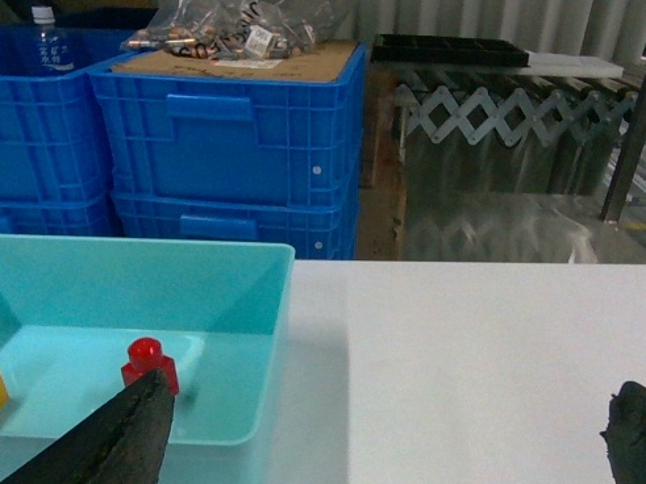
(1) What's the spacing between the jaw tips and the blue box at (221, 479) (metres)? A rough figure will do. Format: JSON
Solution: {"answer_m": 0.23}
